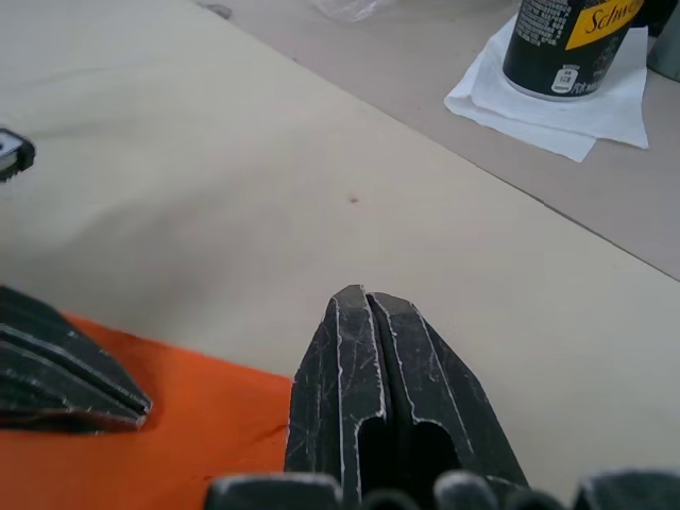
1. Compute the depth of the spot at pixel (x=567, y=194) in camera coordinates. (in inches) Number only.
7.2
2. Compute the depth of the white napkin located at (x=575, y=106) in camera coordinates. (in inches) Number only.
8.8
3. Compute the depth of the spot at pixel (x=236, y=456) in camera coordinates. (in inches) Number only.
4.5
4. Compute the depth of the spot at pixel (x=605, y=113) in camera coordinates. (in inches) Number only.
8.6
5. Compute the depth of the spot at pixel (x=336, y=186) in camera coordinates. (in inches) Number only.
7.4
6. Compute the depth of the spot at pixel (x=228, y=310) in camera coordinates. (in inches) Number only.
5.8
